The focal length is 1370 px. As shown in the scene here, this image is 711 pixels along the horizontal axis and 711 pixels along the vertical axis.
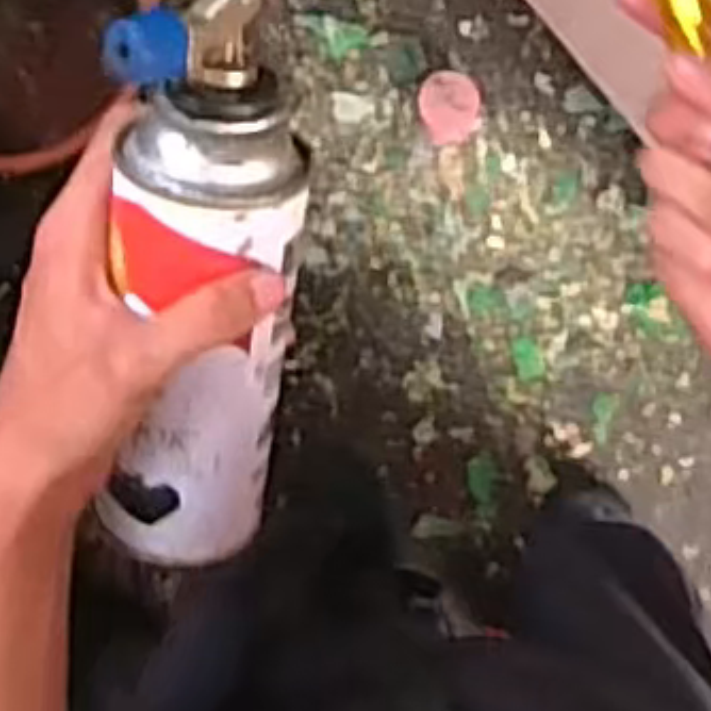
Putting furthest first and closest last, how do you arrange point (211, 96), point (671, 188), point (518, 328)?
point (518, 328)
point (671, 188)
point (211, 96)

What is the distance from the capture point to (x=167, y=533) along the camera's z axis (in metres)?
0.50

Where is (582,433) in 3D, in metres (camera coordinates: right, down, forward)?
(0.233, 0.080, 1.430)

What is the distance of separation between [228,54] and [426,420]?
3.378 ft

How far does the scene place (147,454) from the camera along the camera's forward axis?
0.48 meters

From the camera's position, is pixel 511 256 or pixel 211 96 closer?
pixel 211 96

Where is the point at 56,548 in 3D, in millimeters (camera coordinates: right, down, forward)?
(-105, 68, 475)

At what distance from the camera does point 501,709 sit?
1.844 ft

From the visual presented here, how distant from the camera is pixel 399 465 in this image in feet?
4.73

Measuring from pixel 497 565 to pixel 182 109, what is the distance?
3.489 ft

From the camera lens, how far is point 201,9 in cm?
41.5

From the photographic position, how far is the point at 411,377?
1439mm

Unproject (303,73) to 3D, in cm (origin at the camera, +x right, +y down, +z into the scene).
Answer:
(-5.5, -29.4, 143.1)

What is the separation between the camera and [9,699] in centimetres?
46.6

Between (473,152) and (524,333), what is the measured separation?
19.6cm

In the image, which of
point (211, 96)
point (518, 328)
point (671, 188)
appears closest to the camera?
point (211, 96)

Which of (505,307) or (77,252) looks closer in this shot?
(77,252)

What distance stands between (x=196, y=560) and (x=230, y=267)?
0.13 meters

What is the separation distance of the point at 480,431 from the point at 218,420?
38.52 inches

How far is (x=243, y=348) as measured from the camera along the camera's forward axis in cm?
46.7

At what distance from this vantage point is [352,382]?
1.45 m

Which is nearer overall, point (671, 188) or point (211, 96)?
point (211, 96)

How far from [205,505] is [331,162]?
978 mm
